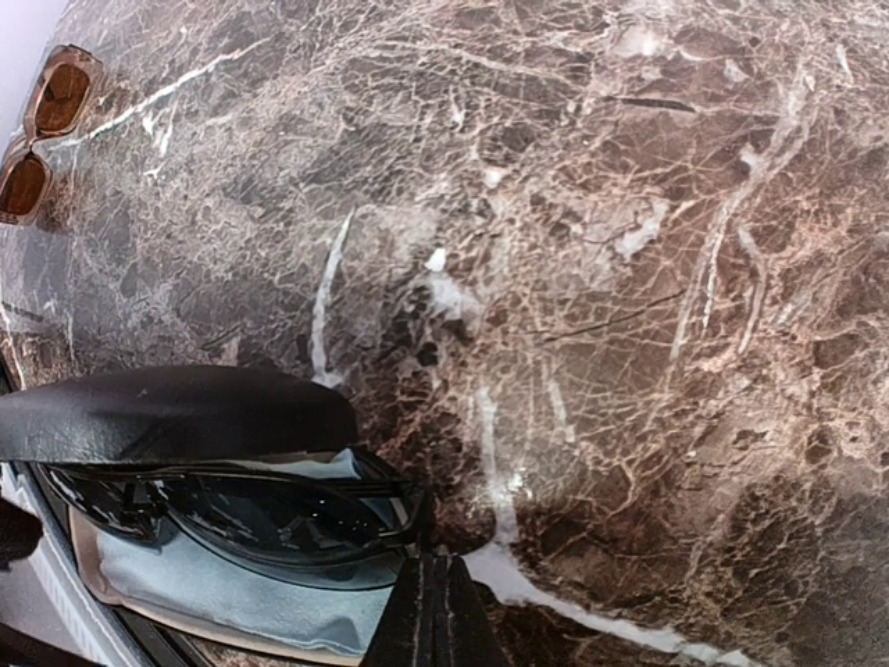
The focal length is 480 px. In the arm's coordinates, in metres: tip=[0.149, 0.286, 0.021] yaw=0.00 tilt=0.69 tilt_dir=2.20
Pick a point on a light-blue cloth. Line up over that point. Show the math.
Light-blue cloth: at (181, 577)
Spot straight below the gripper: (459, 555)
Error right in the image ≈ -0.095 m
Error up in the image ≈ -0.026 m
Image right, in the arm's axes = (cos(yaw), sin(yaw)) = (cos(0.00), sin(0.00)) = (1.000, 0.000)
Image up, in the arm's axes = (-sin(yaw), cos(yaw)) = (0.000, 1.000)
Move = error right × image right + error up × image up = -0.095 × (1.000, 0.000) + (-0.026) × (0.000, 1.000) = (-0.095, -0.026) m
Goal = tip + move = (0.149, 0.286) + (-0.095, -0.026) = (0.054, 0.260) m
Distance to move = √((-0.095)² + (-0.026)²) = 0.098 m
Lined up before moving (within 0.02 m)? 0.098 ≥ 0.02, so no
